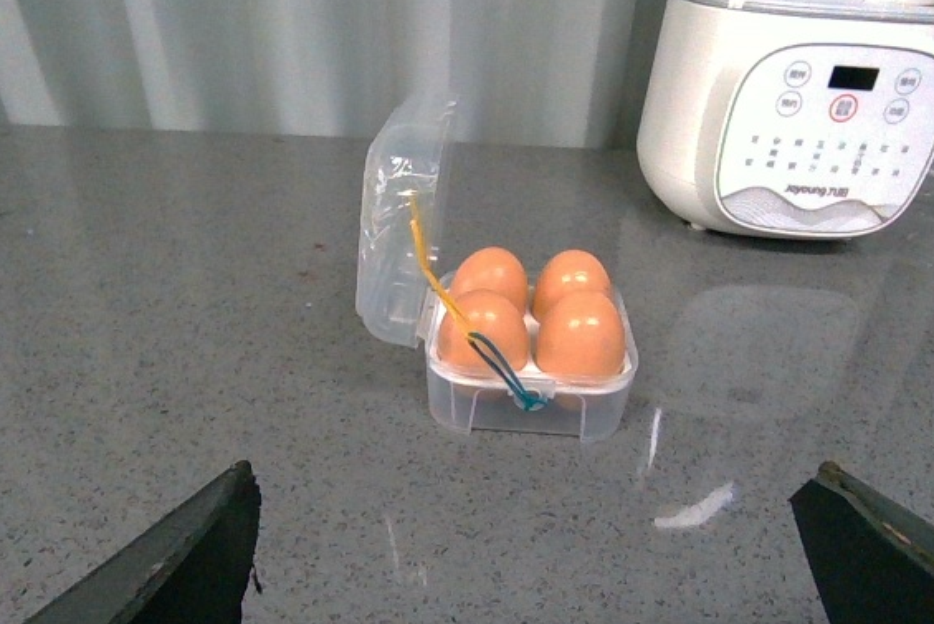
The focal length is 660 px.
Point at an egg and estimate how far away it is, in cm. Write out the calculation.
Position in the image: (581, 330)
Edge pixels: (538, 335), (624, 335)
Apparent span = 624 - 538 = 86 px
Real span ≈ 3.8 cm
Distance from the camera = focal length × real span / apparent span = 660 × 3.8 / 86 = 29.2 cm
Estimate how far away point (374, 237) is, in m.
0.258
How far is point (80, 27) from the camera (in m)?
0.670
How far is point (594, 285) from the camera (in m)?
0.322
